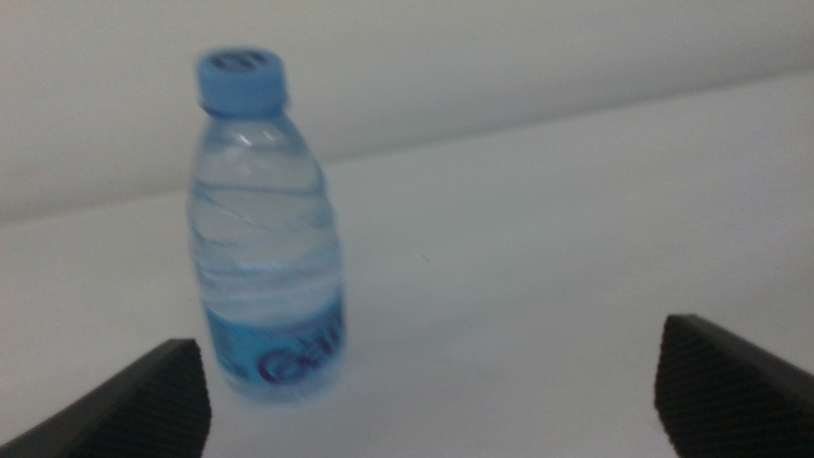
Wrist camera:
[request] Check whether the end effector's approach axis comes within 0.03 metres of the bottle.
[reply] No.
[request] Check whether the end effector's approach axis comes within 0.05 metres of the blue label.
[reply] No.
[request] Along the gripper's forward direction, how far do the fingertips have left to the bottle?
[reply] Approx. 0.123 metres.
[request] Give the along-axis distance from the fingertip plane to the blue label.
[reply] Approx. 0.133 metres.
